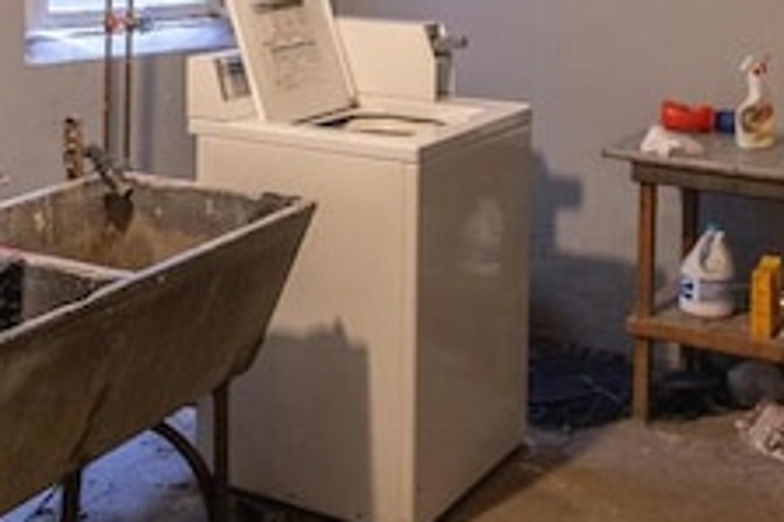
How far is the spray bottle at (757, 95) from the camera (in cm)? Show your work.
Endpoints: (755, 55), (755, 148)
Actual span ~ 25.2 cm
Apparent span = 148 - 55 = 93 px
Focal length ~ 1530 px
Depth = focal length * actual span / apparent span = 1530 * 25.2 / 93 = 414.6 cm
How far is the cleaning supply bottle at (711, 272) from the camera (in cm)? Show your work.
Endpoints: (708, 225), (707, 318)
Actual span ~ 25.1 cm
Apparent span = sqrt((708 - 707)**2 + (318 - 225)**2) = 93 px
Depth = focal length * actual span / apparent span = 1530 * 25.1 / 93 = 412.9 cm
